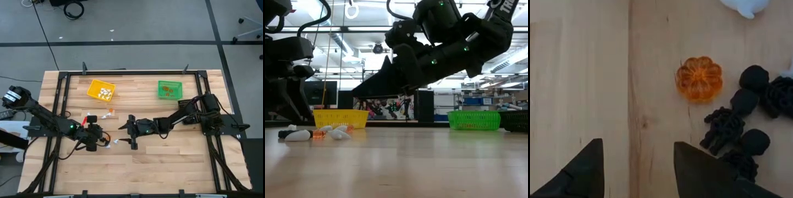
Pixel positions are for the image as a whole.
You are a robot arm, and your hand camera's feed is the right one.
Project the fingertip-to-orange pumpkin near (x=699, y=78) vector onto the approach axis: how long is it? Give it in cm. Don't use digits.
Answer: three centimetres
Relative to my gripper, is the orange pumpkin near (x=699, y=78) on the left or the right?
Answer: right
